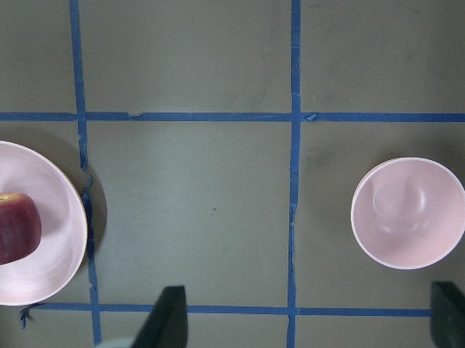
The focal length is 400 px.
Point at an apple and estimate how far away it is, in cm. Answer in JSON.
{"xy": [19, 224], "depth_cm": 42.4}
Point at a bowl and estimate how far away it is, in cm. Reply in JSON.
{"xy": [410, 205], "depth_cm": 46.4}
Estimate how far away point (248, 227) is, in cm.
47.8
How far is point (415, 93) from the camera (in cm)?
44.9
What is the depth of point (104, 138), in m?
0.464
